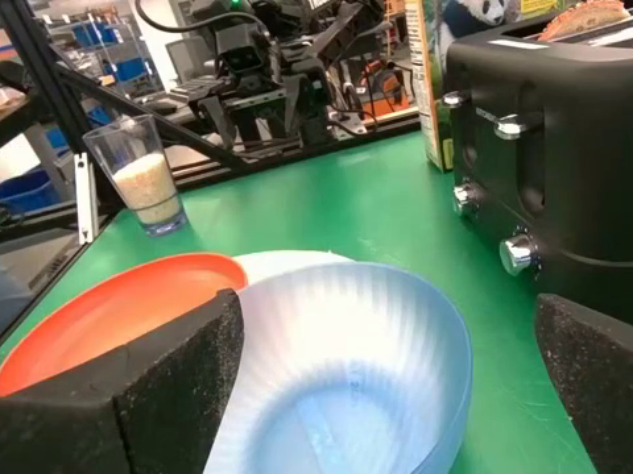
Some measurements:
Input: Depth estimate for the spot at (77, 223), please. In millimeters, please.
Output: ~753 millimeters
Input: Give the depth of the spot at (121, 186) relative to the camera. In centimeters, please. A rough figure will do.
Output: ~57 centimeters
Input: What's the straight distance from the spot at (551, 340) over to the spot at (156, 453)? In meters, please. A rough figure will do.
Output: ~0.08 meters
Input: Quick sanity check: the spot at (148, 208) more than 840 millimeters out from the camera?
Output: no
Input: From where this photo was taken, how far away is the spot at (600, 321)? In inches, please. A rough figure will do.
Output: ~3 inches
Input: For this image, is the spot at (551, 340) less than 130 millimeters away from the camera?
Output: yes
